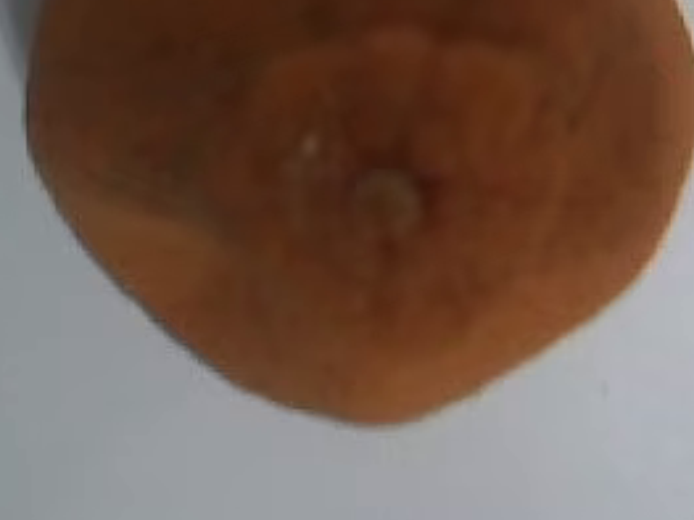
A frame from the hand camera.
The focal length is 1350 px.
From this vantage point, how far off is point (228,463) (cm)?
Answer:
Roughly 16.9 centimeters from the viewpoint.
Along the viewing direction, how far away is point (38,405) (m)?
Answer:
About 0.167 meters from the camera.
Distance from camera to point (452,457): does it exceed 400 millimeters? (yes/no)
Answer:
No.
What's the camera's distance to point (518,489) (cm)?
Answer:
Roughly 17.0 centimeters.
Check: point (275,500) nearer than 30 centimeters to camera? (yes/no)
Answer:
Yes.
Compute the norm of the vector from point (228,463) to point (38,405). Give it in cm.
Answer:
I'd say 2.4 centimeters.
